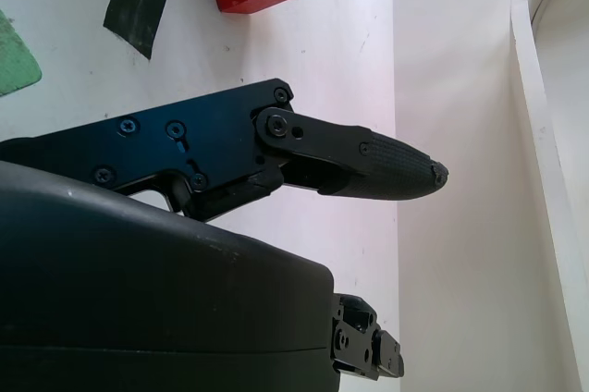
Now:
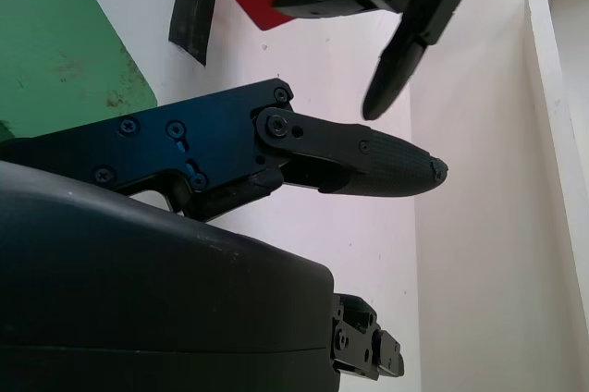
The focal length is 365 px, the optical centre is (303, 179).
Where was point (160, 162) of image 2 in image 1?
on the gripper
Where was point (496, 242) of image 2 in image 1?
[482, 271]
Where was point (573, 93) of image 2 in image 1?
[559, 123]
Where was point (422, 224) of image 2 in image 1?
[406, 250]
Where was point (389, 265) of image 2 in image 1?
[366, 292]
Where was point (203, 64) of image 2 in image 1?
[148, 57]
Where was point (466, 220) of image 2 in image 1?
[451, 248]
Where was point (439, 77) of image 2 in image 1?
[426, 102]
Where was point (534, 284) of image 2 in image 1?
[521, 316]
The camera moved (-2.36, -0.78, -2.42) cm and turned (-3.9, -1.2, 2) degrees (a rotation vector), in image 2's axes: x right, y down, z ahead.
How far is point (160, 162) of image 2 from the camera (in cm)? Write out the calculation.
Match in image 1: it moves with the camera, so can't triangulate
Estimated depth ≈ 7.8 cm
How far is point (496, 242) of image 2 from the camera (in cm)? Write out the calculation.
Match in image 1: (482, 271)
Lens distortion: small
Corrected for the turn = (482, 271) rotated by (3.9, 1.2, -2) degrees = (492, 239)
Disparity in x = 492 - 496 = -4 px, too small to triangulate
Estimated depth ≈ 81.0 cm
